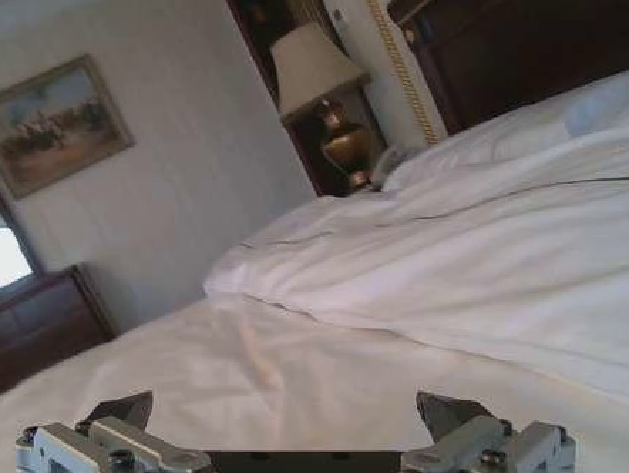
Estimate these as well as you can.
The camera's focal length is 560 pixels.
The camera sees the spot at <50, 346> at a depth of 282 centimetres.
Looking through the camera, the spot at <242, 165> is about 365 centimetres away.
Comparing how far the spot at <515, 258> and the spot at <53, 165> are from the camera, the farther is the spot at <53, 165>.
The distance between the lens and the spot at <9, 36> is 322 centimetres.
